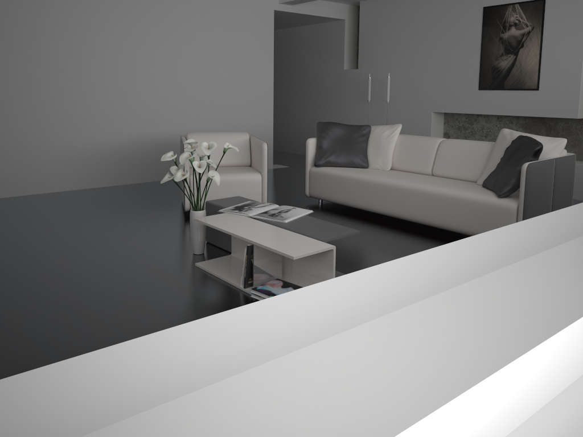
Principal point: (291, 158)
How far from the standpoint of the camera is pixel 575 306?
471mm

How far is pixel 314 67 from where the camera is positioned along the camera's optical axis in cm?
858

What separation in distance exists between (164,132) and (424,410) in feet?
20.2

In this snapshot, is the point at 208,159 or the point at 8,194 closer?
the point at 208,159

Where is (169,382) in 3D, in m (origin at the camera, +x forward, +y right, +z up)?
(0.44, -0.11, -0.20)

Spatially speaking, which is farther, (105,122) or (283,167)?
(283,167)

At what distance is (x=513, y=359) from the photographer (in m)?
0.38

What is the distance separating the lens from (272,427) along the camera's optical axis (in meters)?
0.30

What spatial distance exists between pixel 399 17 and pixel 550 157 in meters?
3.85

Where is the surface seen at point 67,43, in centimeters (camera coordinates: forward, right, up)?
(543, -243, 124)

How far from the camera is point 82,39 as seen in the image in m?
5.52

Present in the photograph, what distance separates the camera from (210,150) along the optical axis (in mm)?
3214

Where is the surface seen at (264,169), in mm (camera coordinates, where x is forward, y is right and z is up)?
(4582, -247, -100)

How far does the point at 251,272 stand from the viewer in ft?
9.30

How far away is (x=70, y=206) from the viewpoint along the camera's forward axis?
4.86 meters

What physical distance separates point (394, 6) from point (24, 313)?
6.16m

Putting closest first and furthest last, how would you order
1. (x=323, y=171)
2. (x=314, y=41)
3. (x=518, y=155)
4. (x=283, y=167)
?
1. (x=518, y=155)
2. (x=323, y=171)
3. (x=283, y=167)
4. (x=314, y=41)

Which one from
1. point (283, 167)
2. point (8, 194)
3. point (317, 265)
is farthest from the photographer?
point (283, 167)

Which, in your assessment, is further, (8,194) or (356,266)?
(8,194)

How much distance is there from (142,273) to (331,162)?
2403mm

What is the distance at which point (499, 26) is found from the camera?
595 cm

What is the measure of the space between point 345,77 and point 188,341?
770cm

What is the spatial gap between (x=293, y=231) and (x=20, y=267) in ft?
5.78
